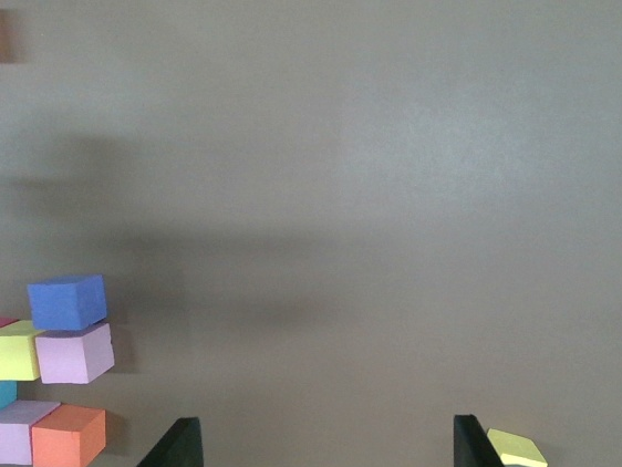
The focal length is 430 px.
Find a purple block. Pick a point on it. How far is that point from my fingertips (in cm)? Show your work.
Where the fingertips would meet: pixel (328, 423), depth ≈ 16.4 cm
Purple block: pixel (69, 359), depth ≈ 53.0 cm
Forward = object depth − fingertip depth = 53.0 − 16.4 = 36.6 cm
Right of the fingertips ≈ -34.8 cm
Down from the fingertips ≈ 5.5 cm
Total distance = √(forward² + right² + down²) = √(36.6² + (-34.8)² + 5.5²) = 50.8 cm
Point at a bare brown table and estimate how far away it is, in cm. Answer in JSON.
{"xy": [421, 166], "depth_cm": 53.4}
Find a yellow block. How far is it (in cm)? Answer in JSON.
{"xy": [517, 449], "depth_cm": 56.1}
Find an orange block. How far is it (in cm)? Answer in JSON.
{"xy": [70, 437], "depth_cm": 55.3}
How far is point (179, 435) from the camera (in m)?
0.14
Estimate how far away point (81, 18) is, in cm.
51.4
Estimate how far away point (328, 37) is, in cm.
51.0
